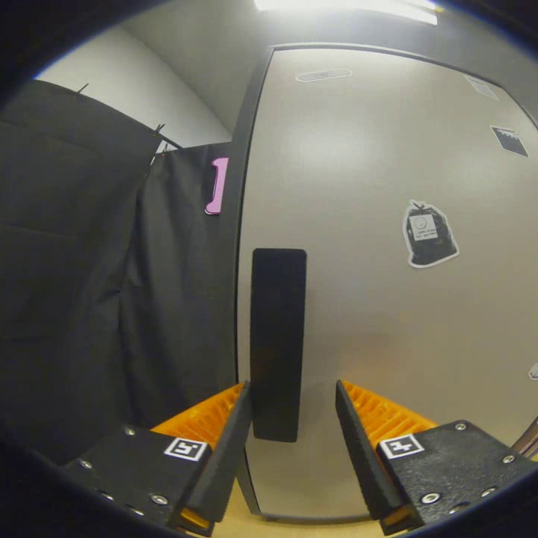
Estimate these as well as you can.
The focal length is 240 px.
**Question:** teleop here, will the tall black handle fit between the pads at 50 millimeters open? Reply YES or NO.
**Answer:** YES

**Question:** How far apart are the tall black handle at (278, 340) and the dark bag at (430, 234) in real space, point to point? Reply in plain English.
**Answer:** The distance is about 128 millimeters.

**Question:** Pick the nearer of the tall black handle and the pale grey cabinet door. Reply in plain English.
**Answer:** The tall black handle, I think.

